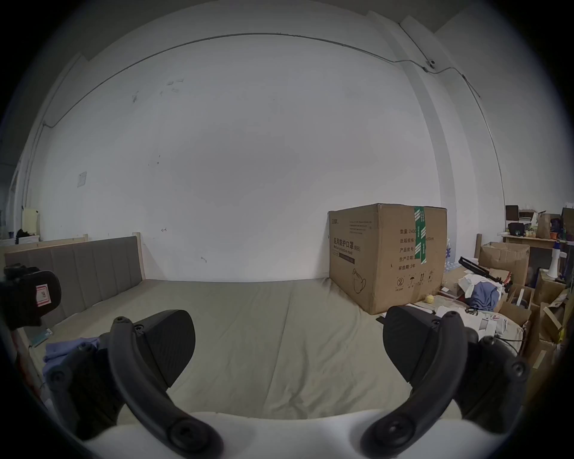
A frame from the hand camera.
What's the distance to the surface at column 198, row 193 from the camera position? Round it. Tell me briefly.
I'd say 44 in.

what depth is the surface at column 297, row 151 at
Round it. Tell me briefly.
47 in, roughly.

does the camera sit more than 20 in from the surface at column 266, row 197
Yes.

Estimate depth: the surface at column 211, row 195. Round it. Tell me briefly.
I'd say 44 in.

